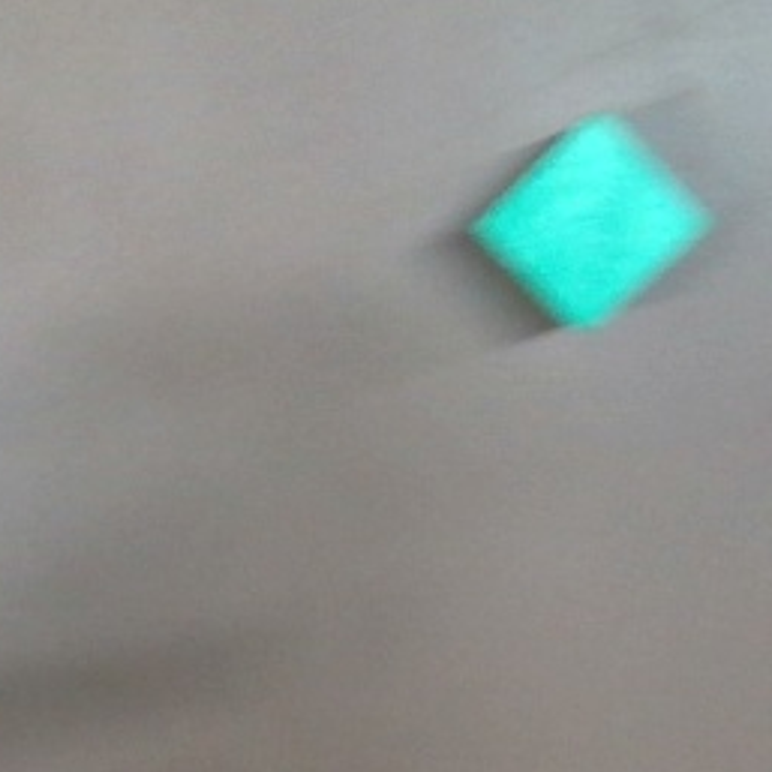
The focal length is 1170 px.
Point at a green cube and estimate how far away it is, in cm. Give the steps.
Pixel: (587, 229)
Opposite edges: (525, 288), (659, 163)
Span in the image = √((659 - 525)² + (288 - 163)²) = 183 px
Actual span ≈ 5.5 cm
Depth = focal length × actual span / span in the image = 1170 × 5.5 / 183 = 35.2 cm
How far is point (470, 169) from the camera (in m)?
0.41
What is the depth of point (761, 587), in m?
0.43
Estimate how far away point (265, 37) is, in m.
0.41
